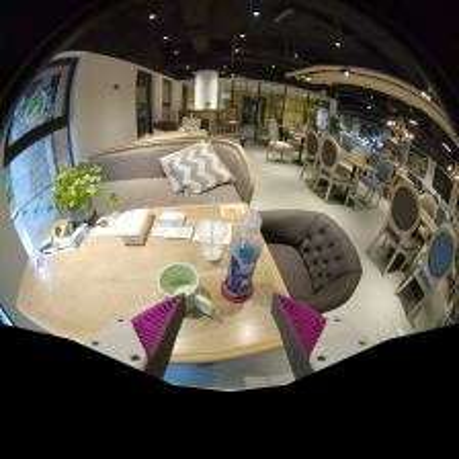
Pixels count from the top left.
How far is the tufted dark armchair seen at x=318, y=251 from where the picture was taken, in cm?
84 cm from the camera.
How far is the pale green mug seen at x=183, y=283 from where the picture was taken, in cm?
45 cm from the camera.
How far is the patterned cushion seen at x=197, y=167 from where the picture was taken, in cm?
132 cm from the camera.
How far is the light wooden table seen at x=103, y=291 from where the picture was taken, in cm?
40 cm from the camera.
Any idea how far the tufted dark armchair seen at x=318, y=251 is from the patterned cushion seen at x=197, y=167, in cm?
Close to 104 cm.
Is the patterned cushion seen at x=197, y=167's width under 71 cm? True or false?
True
